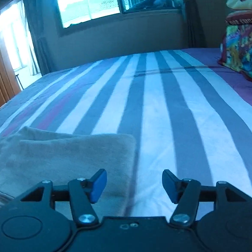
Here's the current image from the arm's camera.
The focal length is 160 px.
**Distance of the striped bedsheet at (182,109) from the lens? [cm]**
30.5 cm.

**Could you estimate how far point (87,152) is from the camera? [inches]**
9.6 in.

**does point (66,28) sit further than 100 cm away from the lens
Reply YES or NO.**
YES.

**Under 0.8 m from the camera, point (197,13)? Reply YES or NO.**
NO.

